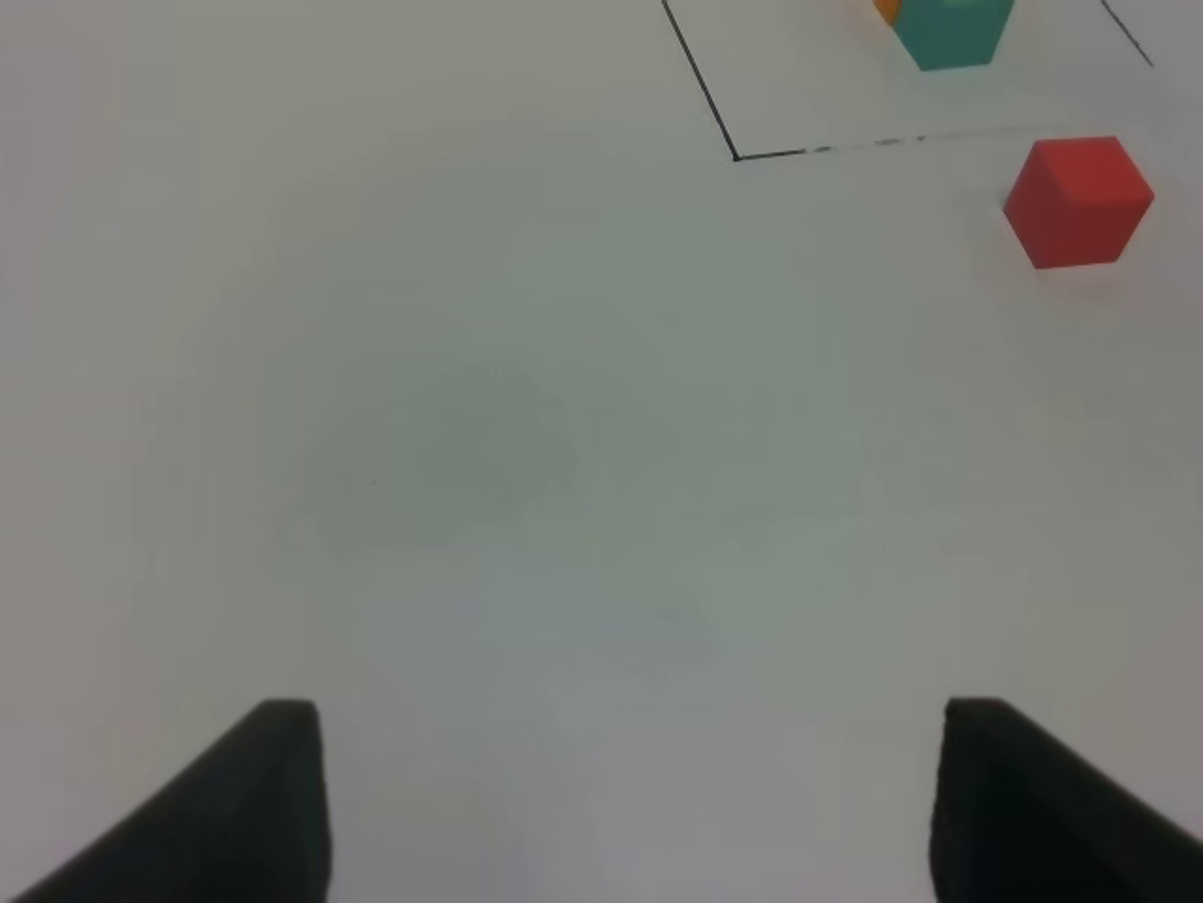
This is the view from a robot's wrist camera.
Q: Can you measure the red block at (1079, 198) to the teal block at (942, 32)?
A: 0.139 m
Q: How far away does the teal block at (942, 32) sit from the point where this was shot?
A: 0.560 m
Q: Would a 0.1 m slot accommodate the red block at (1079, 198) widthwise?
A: Yes
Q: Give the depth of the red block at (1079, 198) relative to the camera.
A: 0.468 m
